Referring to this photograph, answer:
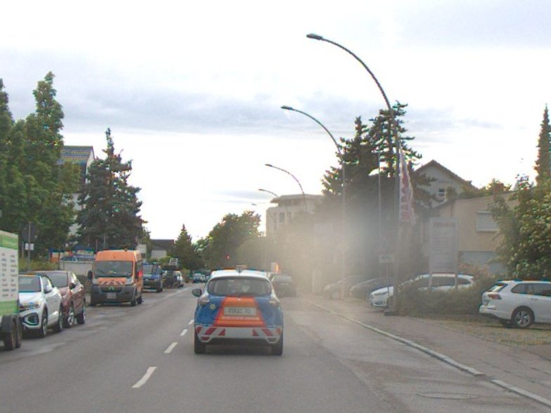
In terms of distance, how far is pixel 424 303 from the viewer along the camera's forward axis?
4105 cm

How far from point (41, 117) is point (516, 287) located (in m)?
28.8

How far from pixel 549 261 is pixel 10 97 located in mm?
22224

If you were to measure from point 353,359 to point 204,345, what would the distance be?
9.03ft

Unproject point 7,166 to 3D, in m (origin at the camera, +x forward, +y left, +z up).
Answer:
(45.32, 10.66, 1.49)

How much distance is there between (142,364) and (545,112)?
2342 inches

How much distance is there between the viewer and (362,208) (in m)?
74.9

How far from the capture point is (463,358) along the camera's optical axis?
71.8 ft

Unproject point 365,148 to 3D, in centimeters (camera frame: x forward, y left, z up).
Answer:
(7693, -608, 370)

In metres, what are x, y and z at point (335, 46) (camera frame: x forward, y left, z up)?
(43.19, -2.25, 5.72)

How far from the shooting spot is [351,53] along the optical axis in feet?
142

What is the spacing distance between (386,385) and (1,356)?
807 cm

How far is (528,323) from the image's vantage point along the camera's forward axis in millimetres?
34951

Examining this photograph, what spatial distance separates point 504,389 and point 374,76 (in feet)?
90.8

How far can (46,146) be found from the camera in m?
57.0

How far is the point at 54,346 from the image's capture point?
23.9m

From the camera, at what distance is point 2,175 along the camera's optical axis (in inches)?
1782

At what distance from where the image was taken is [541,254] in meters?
41.9
